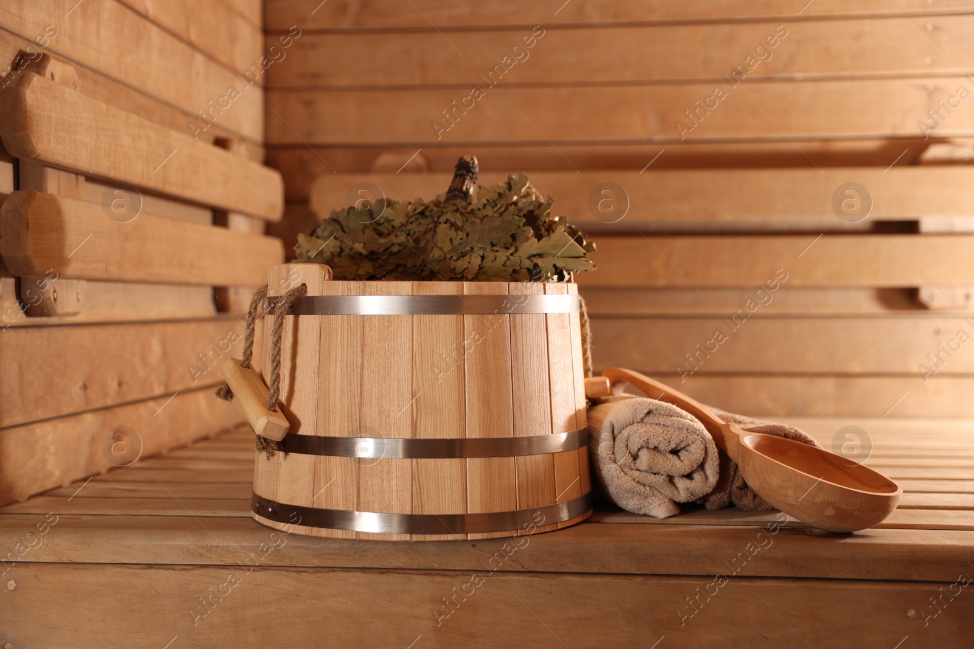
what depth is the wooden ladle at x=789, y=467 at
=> About 102.9cm from the camera.
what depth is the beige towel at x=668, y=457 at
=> About 109.3cm from the camera.
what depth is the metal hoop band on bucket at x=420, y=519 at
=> About 101.6cm from the camera.
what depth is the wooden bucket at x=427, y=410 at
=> About 101.8cm from the camera.
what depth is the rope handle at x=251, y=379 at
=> About 109.1cm from the camera.
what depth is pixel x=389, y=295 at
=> About 102.6cm from the camera.
